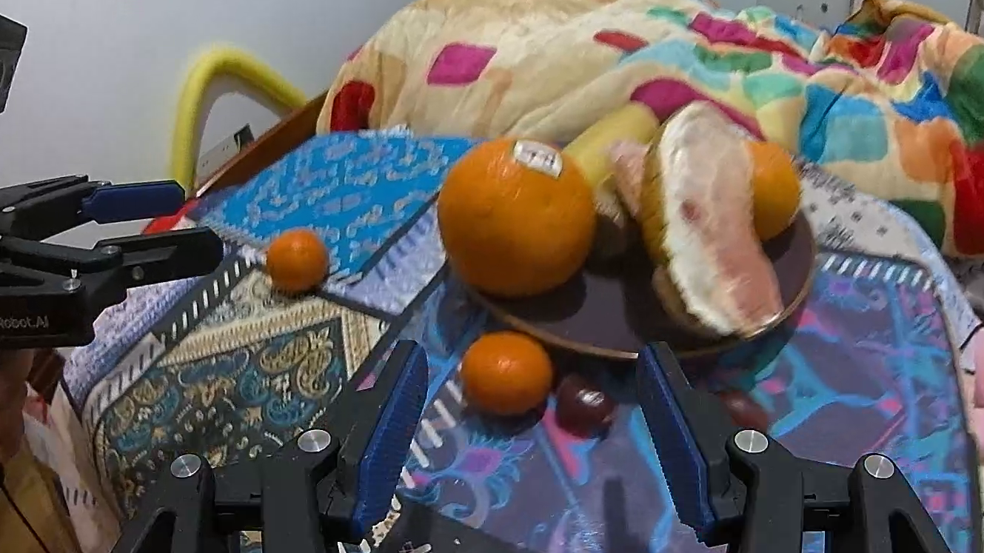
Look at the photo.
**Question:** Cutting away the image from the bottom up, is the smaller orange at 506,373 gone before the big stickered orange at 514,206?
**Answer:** Yes.

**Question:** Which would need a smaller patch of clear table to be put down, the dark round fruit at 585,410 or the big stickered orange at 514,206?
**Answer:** The dark round fruit.

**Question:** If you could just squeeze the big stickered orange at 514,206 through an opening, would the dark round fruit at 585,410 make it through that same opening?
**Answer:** Yes.

